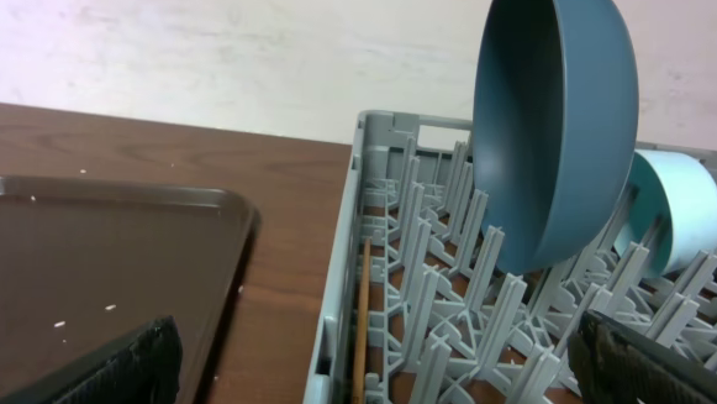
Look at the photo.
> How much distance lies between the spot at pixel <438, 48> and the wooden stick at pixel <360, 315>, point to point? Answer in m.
Best guess: 0.400m.
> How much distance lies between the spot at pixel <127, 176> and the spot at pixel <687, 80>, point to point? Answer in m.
Best guess: 0.752m.
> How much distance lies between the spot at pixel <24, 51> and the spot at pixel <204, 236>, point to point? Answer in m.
Best guess: 0.463m.
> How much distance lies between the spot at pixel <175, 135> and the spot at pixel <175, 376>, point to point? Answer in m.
Best guess: 0.562m.
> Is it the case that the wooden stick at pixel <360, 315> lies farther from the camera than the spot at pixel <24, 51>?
no
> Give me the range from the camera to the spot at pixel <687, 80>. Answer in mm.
It's roughly 543mm from the lens.
